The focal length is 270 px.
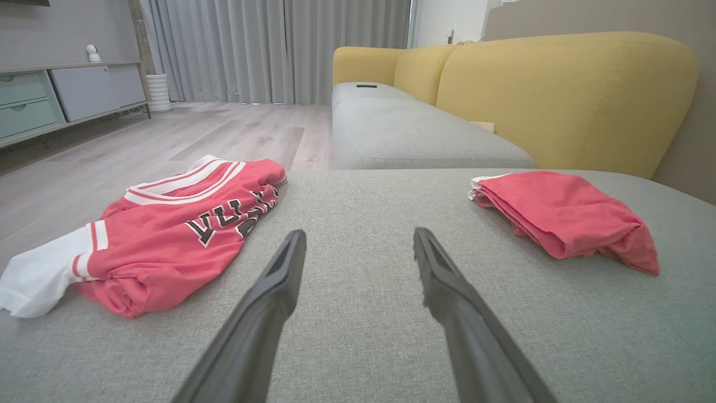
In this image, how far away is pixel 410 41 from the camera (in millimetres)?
3287

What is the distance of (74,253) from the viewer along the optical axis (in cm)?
24.8

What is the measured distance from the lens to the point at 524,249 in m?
0.302

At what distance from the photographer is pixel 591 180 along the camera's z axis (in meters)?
0.518

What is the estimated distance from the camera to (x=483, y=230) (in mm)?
328

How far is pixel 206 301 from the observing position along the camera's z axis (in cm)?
23.2

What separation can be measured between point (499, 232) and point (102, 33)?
3697mm

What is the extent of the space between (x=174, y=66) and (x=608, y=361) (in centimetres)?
455.5

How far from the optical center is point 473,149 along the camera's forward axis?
2.560 ft

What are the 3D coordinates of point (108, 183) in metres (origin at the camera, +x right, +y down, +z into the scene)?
(-1.243, -0.147, 1.309)

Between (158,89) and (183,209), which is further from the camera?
(158,89)

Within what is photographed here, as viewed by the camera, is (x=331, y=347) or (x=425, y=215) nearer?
(x=331, y=347)

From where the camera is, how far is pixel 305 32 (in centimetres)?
336.0

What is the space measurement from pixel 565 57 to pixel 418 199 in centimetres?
76.5

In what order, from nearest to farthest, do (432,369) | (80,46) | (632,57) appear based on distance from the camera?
1. (432,369)
2. (632,57)
3. (80,46)

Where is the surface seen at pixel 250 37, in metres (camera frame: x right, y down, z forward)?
(-1.335, -2.195, 3.327)

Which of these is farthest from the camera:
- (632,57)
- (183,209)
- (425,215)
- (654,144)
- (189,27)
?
(189,27)

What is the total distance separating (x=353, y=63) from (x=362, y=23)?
3.483 feet

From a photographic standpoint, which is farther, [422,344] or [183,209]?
[183,209]

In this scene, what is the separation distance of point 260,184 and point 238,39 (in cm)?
391.0

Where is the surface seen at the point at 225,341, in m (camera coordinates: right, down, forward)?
(-0.031, 0.029, 0.062)

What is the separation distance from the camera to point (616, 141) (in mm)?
693

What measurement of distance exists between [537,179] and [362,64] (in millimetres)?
2822
